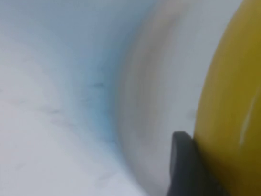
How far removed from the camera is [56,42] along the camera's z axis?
0.648ft

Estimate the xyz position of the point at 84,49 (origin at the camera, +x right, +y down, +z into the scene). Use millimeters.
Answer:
(-33, -34, 201)

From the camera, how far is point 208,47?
210 millimetres

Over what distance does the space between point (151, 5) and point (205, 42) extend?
47mm

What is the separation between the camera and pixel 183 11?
0.20 meters

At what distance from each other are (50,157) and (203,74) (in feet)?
0.42

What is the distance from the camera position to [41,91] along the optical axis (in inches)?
7.91

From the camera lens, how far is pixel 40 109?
203 mm

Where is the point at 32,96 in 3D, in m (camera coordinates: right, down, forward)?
(-0.069, -0.001, 0.201)

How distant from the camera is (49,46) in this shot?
0.20 meters

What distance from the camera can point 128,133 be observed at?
0.21m

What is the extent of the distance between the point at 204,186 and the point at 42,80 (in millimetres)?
152

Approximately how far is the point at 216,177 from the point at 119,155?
0.454 ft

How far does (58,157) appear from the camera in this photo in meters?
0.21

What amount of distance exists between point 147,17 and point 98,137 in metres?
0.09

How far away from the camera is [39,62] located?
0.20 metres

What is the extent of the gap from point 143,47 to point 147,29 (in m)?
0.01

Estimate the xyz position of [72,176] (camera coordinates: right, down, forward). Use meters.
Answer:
(-0.043, 0.058, 0.212)
